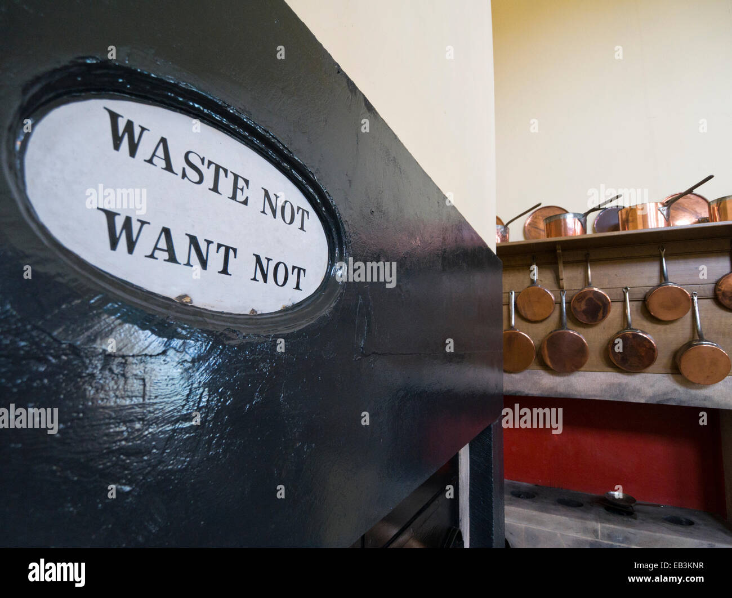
For this photo, is the oval white sign or the copper saucepan with handle at (652,212) closer to the camera? Answer: oval white sign
What distance separates the black oval border from the camera? Answer in metres. A rough figure will do. Answer: 0.5
What's the 3D distance the black oval border at (210,114) to the metal pan handle at (697,316)? Answer in metres. A rough figure will do. Answer: 2.1
How long do you think the metal pan handle at (697,316) is? Answer in metres. A rough figure will do. Answer: 0.2
